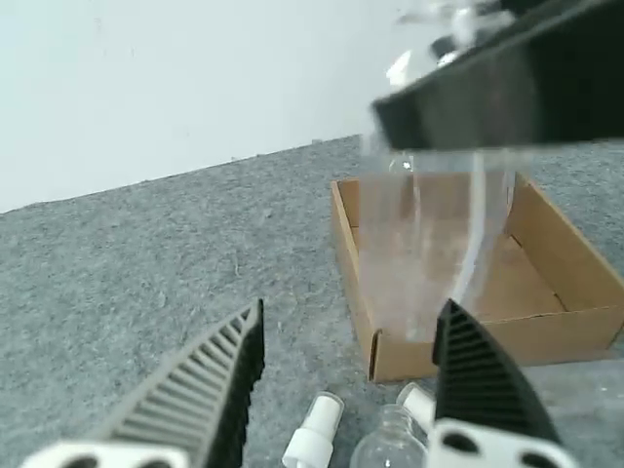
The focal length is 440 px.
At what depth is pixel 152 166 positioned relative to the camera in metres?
0.43

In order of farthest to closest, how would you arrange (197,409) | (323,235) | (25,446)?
(323,235)
(25,446)
(197,409)

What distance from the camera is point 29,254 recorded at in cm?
35.1

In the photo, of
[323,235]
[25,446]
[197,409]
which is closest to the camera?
[197,409]

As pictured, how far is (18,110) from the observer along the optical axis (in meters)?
0.37

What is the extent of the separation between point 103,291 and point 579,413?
0.996 feet

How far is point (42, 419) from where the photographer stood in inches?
9.66

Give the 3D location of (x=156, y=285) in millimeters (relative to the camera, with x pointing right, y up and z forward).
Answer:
(-110, -33, 314)

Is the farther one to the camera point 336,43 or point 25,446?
point 336,43

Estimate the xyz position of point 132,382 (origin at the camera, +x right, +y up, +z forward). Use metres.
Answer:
(-0.104, -0.084, 0.257)

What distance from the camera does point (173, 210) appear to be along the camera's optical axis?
0.38 metres

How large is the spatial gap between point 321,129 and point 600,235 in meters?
0.27

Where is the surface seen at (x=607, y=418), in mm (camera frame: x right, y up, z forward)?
(153, -93, 226)

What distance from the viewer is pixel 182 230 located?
1.179ft

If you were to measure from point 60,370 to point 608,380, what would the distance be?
1.035ft

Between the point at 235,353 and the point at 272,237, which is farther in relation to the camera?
the point at 272,237

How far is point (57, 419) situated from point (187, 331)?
83mm

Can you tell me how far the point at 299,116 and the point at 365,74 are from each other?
3.25 inches

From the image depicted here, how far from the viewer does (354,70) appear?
45.7cm

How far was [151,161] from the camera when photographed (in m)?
0.43

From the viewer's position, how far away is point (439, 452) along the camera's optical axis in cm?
7.1

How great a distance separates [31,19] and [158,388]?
379mm
